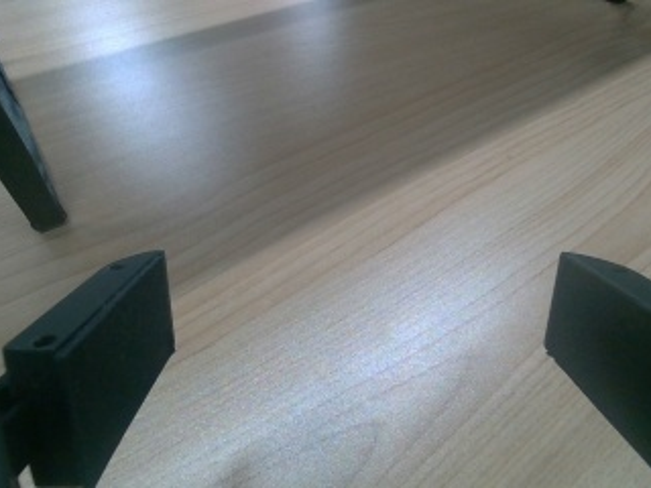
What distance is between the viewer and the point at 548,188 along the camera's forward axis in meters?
0.21

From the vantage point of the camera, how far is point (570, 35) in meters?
0.33

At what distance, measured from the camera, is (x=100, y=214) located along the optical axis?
197 millimetres

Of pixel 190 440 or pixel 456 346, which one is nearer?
pixel 190 440

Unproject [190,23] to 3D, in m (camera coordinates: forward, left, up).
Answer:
(0.339, 0.105, 0.171)

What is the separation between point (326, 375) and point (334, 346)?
0.43 inches

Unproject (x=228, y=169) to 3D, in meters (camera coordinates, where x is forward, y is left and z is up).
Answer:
(0.219, 0.048, 0.037)

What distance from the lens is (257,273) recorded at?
0.574 ft

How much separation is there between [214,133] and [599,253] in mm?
193

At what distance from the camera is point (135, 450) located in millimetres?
130

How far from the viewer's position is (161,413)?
13.7 centimetres

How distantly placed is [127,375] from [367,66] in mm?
265

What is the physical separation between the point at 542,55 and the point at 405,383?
264mm

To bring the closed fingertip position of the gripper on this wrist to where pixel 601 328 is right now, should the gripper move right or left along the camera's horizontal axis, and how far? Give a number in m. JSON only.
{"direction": "right", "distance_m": 0.038}

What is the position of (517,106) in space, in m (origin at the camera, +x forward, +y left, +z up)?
(0.258, -0.112, 0.080)

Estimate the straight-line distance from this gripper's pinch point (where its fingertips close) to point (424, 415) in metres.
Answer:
0.06

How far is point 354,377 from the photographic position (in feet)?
0.48

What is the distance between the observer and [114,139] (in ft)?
0.78

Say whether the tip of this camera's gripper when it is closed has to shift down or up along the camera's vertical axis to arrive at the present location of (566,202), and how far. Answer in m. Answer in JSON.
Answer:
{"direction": "up", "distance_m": 0.027}

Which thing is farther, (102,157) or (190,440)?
(102,157)

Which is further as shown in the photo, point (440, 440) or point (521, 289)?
point (521, 289)

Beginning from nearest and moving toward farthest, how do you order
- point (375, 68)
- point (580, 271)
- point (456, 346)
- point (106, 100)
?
point (580, 271) < point (456, 346) < point (106, 100) < point (375, 68)

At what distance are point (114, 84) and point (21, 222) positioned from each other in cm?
12.3

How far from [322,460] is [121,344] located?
0.258 ft

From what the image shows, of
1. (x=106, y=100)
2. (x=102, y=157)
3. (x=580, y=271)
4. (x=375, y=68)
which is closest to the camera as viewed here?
(x=580, y=271)

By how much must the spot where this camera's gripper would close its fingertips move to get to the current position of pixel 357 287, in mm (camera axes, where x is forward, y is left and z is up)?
(57, -4, -9)

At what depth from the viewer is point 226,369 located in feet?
0.48
